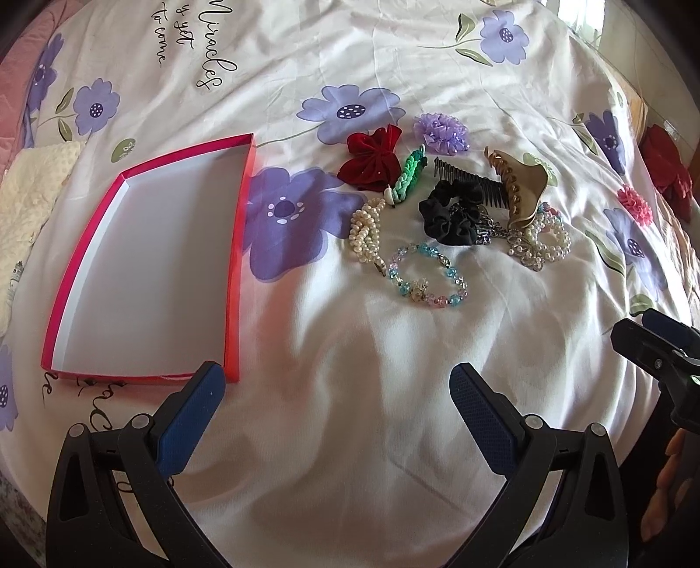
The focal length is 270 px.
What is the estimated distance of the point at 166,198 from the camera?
0.868 feet

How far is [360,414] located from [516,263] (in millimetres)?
186

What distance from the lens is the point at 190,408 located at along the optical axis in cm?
7.6

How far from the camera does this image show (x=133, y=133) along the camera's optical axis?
0.326 meters

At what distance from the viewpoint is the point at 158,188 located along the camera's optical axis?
27.5 centimetres

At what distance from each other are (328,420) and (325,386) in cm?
2.0

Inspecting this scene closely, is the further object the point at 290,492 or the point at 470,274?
the point at 470,274

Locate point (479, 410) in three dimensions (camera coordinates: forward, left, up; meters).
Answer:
(0.080, -0.051, -0.044)

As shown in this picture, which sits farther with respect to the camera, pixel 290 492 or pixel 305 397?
pixel 305 397

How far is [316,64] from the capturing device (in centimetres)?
35.4

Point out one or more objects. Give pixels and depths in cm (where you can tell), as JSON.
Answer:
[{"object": "empty red box", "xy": [148, 257], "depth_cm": 21.9}, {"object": "glass-bead bracelet", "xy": [427, 280]}, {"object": "purple flower", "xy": [441, 131], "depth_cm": 28.2}, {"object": "black scrunchie", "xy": [449, 212], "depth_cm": 21.5}, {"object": "pearl strand", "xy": [365, 233]}, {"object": "red velvet bow", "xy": [371, 158], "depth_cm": 28.0}]

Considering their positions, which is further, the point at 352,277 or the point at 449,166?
the point at 449,166

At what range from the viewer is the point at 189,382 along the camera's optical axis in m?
0.085

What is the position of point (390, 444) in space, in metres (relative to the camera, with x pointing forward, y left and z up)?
(0.118, -0.026, -0.078)

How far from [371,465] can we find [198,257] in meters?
0.208

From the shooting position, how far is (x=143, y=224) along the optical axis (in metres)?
0.244

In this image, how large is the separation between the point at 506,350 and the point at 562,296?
0.285 feet

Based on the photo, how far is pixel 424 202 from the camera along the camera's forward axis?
0.218 m
